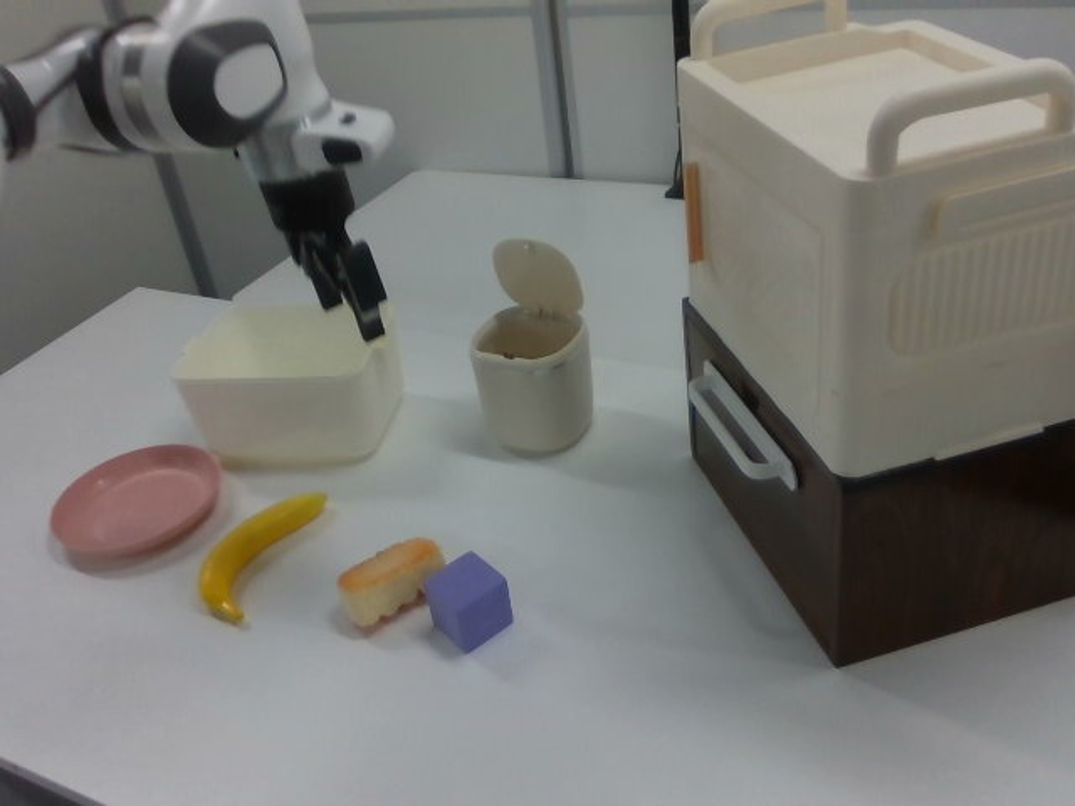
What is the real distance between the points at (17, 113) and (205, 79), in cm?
13.6
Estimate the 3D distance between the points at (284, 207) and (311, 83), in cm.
10.8
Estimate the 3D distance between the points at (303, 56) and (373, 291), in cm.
20.7
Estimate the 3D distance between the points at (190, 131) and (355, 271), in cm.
19.3
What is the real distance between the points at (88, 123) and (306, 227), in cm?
19.1
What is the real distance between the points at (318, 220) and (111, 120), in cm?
18.7
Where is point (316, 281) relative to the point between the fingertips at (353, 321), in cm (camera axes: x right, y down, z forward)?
-3.8, -4.0, 0.9
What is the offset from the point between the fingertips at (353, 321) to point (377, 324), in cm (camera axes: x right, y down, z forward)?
3.1, 0.7, -5.0
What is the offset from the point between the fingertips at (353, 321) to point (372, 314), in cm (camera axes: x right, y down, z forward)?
2.7, -0.2, -5.5
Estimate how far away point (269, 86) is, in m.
0.774
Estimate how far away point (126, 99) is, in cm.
73.9
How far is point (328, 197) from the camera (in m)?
0.882
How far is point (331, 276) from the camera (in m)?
0.916
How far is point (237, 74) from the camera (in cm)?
74.6
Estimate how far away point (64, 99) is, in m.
0.761
